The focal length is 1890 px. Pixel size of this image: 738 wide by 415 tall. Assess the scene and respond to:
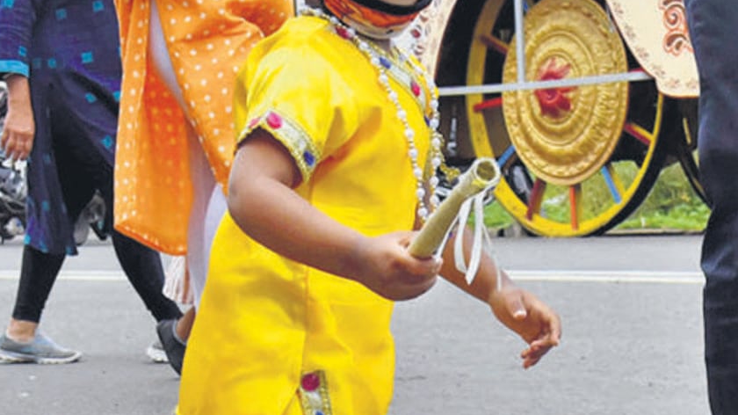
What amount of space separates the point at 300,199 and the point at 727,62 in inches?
35.7

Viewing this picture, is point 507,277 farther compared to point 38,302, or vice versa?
point 38,302

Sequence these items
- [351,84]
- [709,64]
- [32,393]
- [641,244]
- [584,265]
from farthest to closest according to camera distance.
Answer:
[641,244], [584,265], [32,393], [709,64], [351,84]

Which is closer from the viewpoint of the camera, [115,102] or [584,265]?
[115,102]

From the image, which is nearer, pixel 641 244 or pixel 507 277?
pixel 507 277

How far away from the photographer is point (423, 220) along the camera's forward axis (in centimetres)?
250

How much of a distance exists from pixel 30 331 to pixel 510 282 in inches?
162

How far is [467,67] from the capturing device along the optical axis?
13.1 m

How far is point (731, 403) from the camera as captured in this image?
2.83 metres

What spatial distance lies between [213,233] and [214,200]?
0.12 metres

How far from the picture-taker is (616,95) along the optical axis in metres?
11.7

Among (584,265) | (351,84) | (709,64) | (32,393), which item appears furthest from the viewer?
(584,265)

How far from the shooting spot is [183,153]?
459cm

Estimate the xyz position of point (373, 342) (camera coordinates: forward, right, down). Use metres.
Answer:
(2.47, 0.01, 0.18)

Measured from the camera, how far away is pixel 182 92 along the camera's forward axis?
4.36 m

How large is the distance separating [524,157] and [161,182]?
791 cm

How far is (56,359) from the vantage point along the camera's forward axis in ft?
20.6

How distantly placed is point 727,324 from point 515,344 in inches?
135

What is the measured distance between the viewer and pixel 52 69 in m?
5.77

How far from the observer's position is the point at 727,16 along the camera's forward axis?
2.85m

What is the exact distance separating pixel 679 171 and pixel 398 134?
47.0 ft

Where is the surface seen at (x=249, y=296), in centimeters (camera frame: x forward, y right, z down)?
(241, -15, 11)

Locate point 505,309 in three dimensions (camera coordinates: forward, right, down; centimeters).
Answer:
(239, 17, 13)
